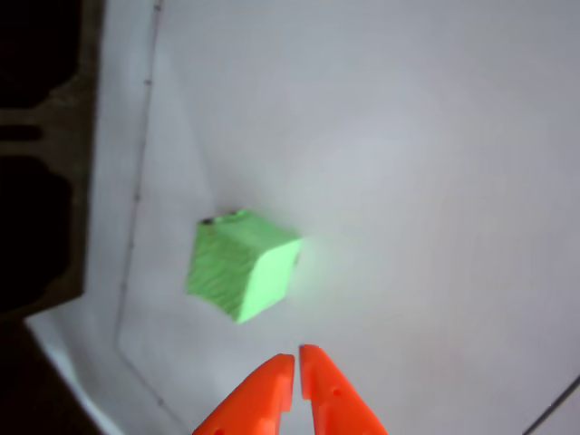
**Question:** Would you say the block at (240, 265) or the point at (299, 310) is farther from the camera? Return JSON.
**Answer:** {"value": "point at (299, 310)"}

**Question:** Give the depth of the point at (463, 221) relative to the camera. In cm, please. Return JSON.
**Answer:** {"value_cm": 10.2}

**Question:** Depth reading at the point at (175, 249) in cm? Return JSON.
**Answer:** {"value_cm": 18.7}

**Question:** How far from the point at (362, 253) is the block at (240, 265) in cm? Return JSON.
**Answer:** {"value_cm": 4.8}

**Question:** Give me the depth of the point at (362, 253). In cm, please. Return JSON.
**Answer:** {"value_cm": 12.4}

